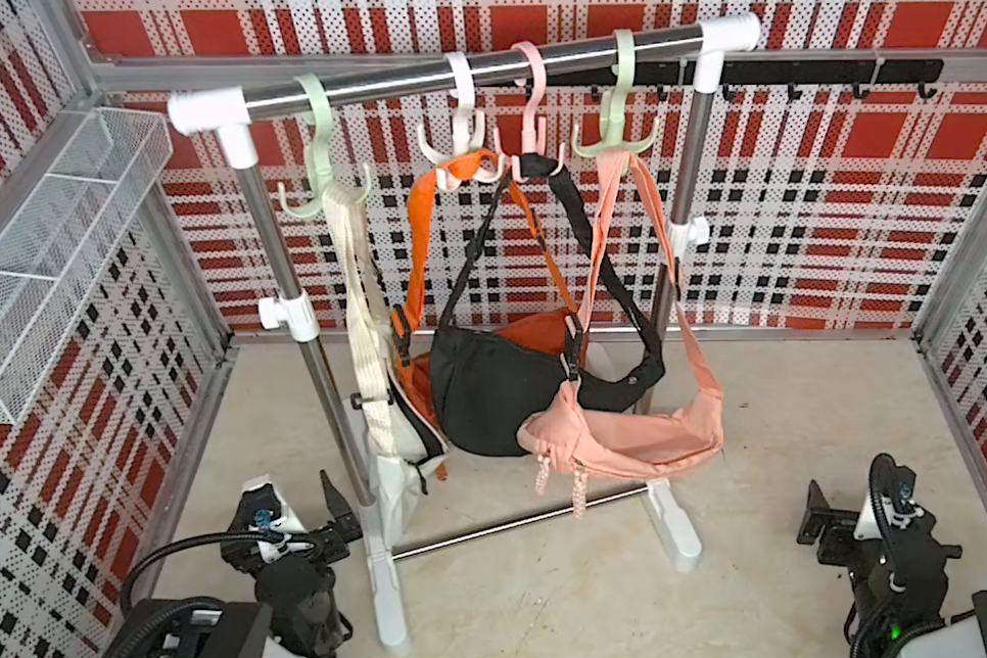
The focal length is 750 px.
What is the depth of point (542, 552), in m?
0.986
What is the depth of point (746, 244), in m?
1.169
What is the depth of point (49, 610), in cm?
85.6
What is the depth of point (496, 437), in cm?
89.2
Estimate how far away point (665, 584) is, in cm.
95.1
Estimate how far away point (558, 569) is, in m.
0.972
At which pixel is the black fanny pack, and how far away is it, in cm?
(485, 389), 83.4 cm
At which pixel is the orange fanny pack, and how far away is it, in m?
(417, 366), 0.829 m
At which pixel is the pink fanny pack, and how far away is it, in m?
(579, 435), 0.801 m
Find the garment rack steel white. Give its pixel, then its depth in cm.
(290, 315), 70.3 cm
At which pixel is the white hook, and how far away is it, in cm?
(466, 130), 64.7 cm
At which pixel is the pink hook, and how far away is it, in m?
(534, 139), 0.649 m
